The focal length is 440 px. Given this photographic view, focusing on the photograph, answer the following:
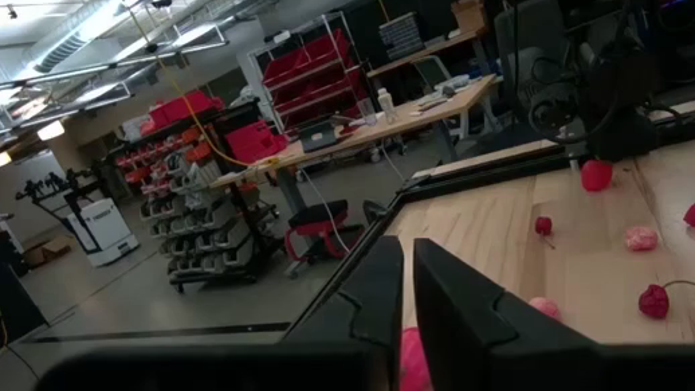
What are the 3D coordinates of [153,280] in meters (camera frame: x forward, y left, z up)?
(4.327, 1.887, -0.822)

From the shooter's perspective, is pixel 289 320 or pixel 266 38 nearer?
pixel 289 320

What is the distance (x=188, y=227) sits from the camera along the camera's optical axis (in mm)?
3297

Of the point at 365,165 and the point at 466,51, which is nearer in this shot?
the point at 466,51

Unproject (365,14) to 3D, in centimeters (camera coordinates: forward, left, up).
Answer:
(480.5, -20.3, 203.0)

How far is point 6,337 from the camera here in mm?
3927

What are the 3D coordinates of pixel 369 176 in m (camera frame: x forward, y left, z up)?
(4.125, -0.212, 0.180)

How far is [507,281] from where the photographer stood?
0.478m

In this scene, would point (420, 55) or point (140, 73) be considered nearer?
point (420, 55)

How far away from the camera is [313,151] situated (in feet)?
8.371

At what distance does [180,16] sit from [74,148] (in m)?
2.116

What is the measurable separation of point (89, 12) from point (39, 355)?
363.8 cm

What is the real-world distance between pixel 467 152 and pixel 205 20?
12.927 ft

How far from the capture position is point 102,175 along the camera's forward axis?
17.518 feet

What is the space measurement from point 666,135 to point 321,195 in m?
3.616

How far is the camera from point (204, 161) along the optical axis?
10.403 ft

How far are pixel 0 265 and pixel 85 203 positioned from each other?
1.337 meters

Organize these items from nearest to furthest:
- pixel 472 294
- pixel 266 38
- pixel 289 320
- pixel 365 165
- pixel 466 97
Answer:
pixel 472 294, pixel 466 97, pixel 289 320, pixel 365 165, pixel 266 38

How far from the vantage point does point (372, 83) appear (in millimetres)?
4664

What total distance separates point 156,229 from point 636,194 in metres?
3.589

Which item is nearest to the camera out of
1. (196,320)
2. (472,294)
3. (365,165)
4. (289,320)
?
(472,294)

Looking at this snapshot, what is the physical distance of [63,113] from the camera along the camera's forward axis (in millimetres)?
5388

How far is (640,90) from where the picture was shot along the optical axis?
411 millimetres
